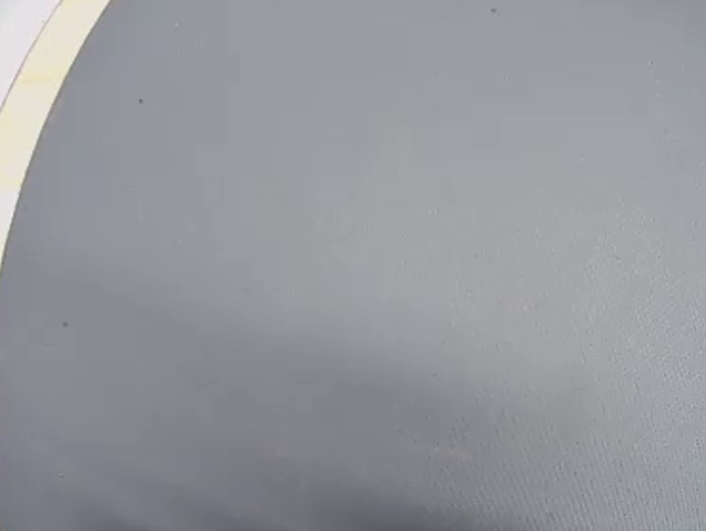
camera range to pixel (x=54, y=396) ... 9.0 cm
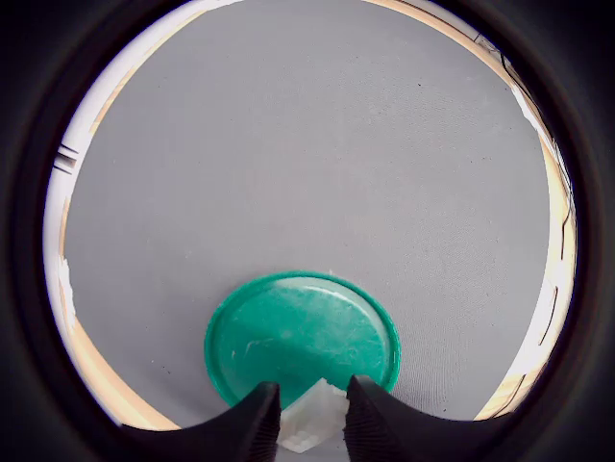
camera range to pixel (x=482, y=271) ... 10.8 cm
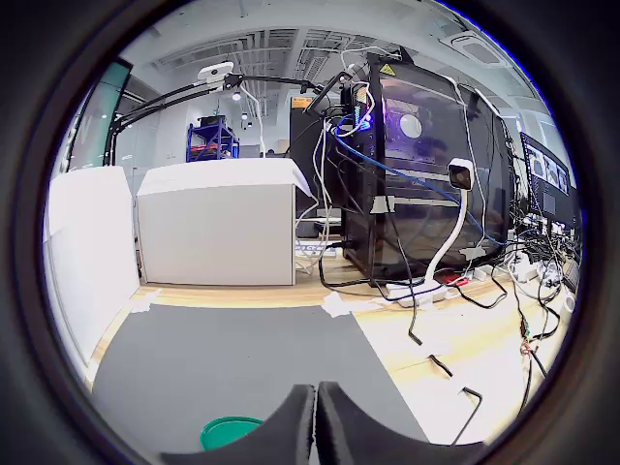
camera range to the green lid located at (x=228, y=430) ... 16.5 cm
